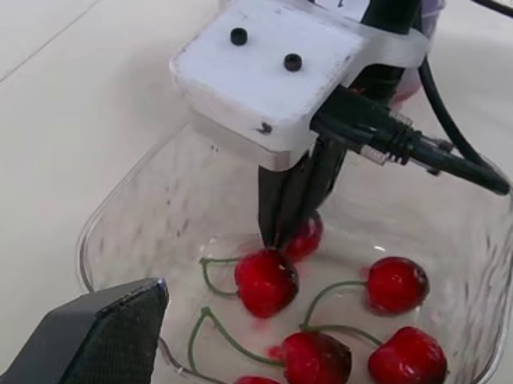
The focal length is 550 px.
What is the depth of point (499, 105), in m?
0.43
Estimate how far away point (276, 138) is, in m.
0.15
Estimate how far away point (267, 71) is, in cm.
15.6
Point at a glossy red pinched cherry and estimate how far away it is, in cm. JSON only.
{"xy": [407, 366], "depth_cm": 22.7}
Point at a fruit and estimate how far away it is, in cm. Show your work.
Position in the image: (397, 286)
Endpoints: (366, 286), (428, 286)
Span in pixels = 428 − 366 = 62 px
Physical span ≈ 2.9 cm
Distance = focal length × physical span / span in pixels = 550 × 2.9 / 62 = 25.7 cm
